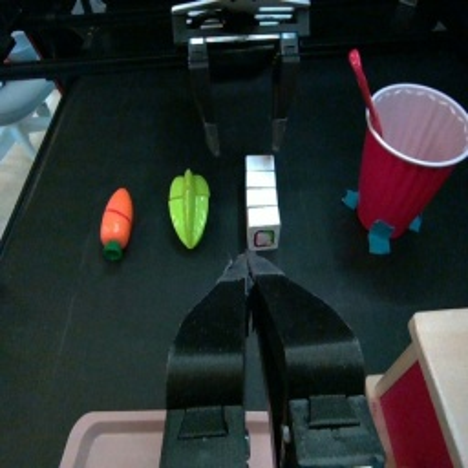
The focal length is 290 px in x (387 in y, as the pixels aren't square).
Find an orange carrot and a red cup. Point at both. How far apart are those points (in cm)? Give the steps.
Orange carrot: pixel (117, 218), depth ≈ 33.6 cm
Red cup: pixel (425, 130), depth ≈ 31.8 cm
Difference in the image plane ≈ 35.8 cm
Depth difference = 33.6 − 31.8 = 1.8 cm
Distance = √(difference in the image plane² + depth difference²) = √(35.8² + 1.8²) = 35.8 cm
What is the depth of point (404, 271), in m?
0.32
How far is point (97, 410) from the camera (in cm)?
26.4
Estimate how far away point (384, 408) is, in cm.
24.5
